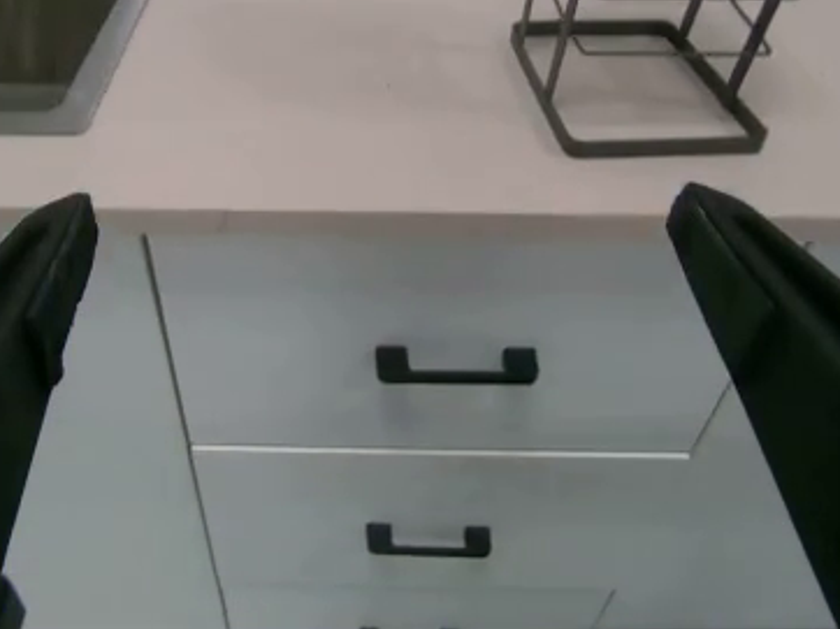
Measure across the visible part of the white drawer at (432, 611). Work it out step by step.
Real size ≈ 35.4 cm
Opposite edges: (228, 611), (602, 611)
Size in pixels = 602 - 228 = 374 px
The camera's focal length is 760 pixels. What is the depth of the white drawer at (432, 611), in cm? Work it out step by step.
Depth = focal length * real size / size in pixels = 760 * 35.4 / 374 = 71.9 cm
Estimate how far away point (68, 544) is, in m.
0.624
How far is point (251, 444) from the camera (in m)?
0.527
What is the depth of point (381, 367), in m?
0.457
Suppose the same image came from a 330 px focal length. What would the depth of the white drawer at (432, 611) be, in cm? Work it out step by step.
Depth = focal length * real size / size in pixels = 330 * 35.4 / 374 = 31.2 cm
